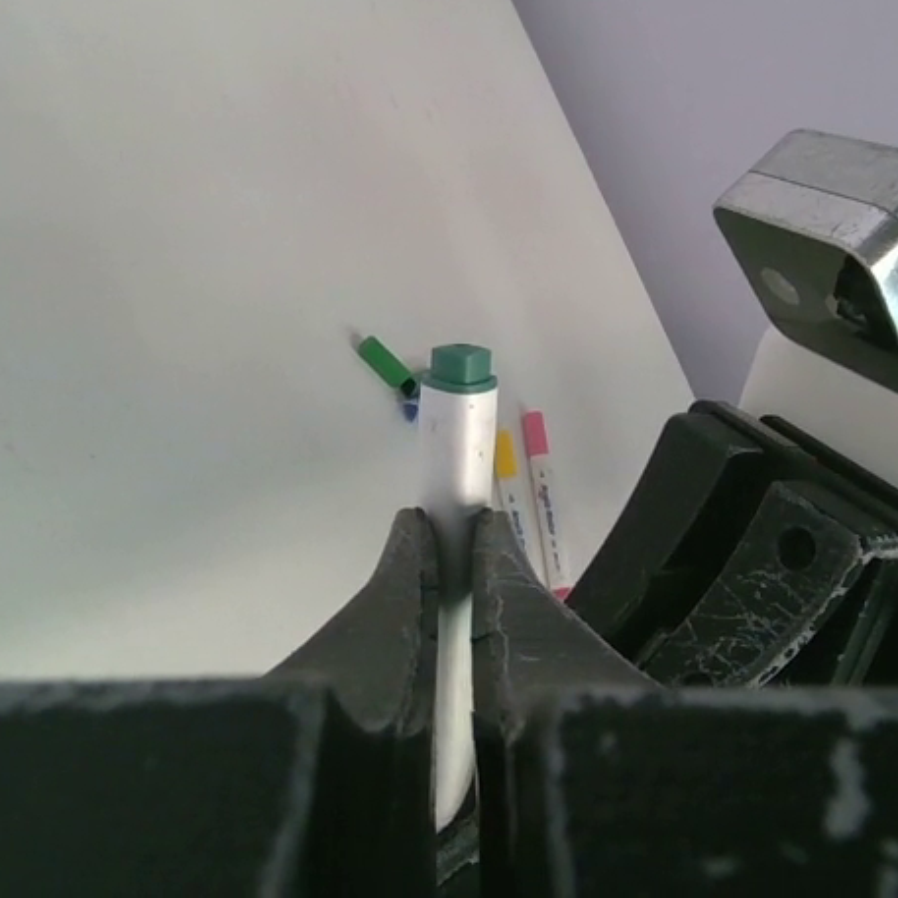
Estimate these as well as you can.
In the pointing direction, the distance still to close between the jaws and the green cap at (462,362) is 0.6 cm.
